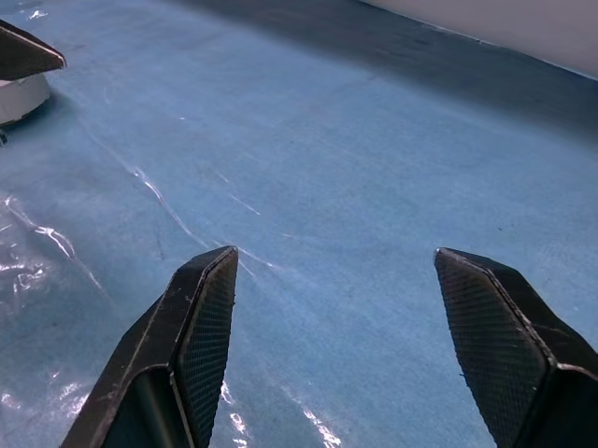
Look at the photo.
What's the depth of the surface at (412, 157) in this frame? A rough figure will do. Reply in plain English. The surface at (412, 157) appears at a camera distance of 276 mm.
depth from camera for the surface at (320, 203)
A rough figure will do. Reply in plain English. The scene depth at the surface at (320, 203) is 241 mm.
Please give distance of the surface at (397, 194) from the surface at (581, 179). A rough figure will do. Reply in plain English. The segment joining the surface at (397, 194) and the surface at (581, 179) has a length of 137 mm.
The surface at (199, 182) is how far from the surface at (138, 291)? A rough figure will do. Reply in plain English. The distance of the surface at (138, 291) from the surface at (199, 182) is about 90 mm.
depth from camera for the surface at (397, 194)
A rough figure will do. Reply in plain English. From the viewpoint of this photo, the surface at (397, 194) is 248 mm away.
Camera-wise, the surface at (138, 291) or the surface at (581, 179), which is closer? Reply in plain English. Of the surface at (138, 291) and the surface at (581, 179), the camera is closer to the surface at (138, 291).
Tell me the distance from the camera to the surface at (199, 182). A rough figure will do. Reply in plain English. The distance between the camera and the surface at (199, 182) comes out to 254 mm.
